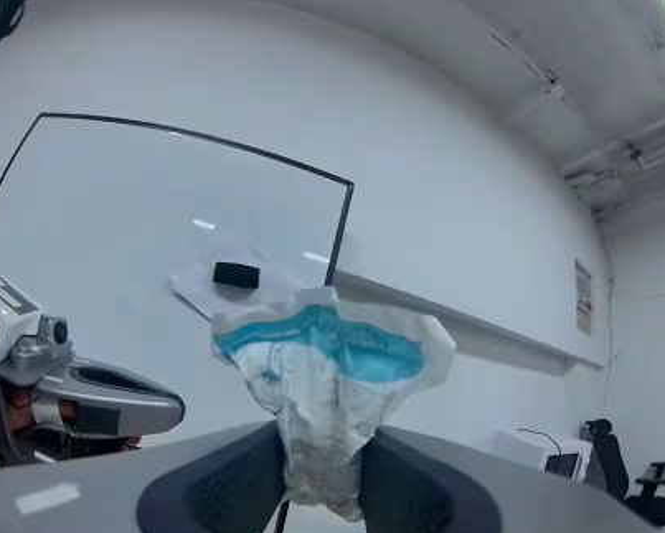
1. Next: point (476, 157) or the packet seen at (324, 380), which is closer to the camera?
The packet seen at (324, 380)
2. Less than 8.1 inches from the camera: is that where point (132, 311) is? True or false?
False
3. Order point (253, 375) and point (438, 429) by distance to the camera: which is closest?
Point (253, 375)
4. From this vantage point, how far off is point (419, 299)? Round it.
About 42 inches
